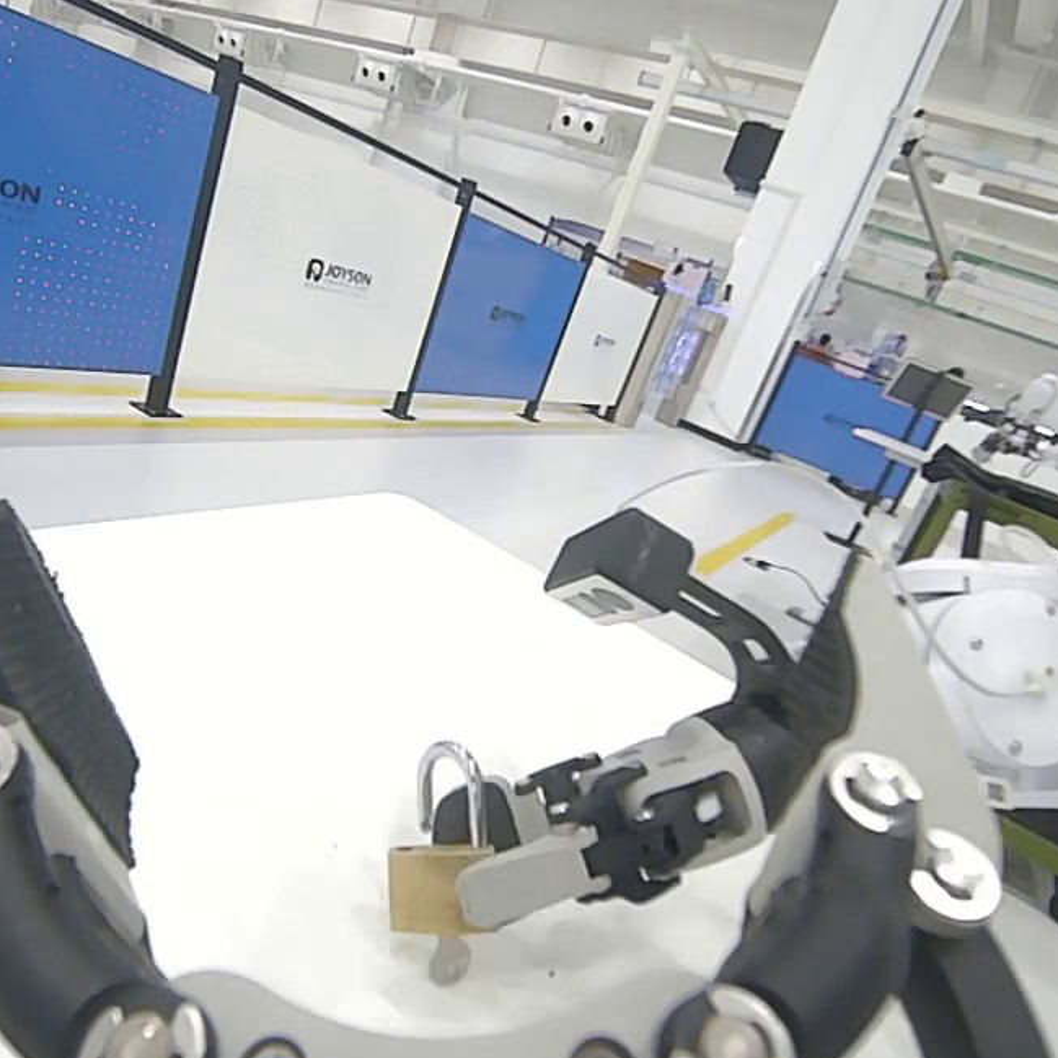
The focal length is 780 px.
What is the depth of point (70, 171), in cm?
210.9
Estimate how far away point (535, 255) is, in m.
4.221
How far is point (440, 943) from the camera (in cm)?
33.3
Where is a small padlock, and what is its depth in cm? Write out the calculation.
Location: (423, 871)
Edge pixels: (388, 854), (469, 866)
Size in pixels = sqrt((469 - 388)**2 + (866 - 854)**2) = 82 px
Physical size ~ 3.3 cm
Distance = focal length * physical size / size in pixels = 780 * 3.3 / 82 = 31.4 cm
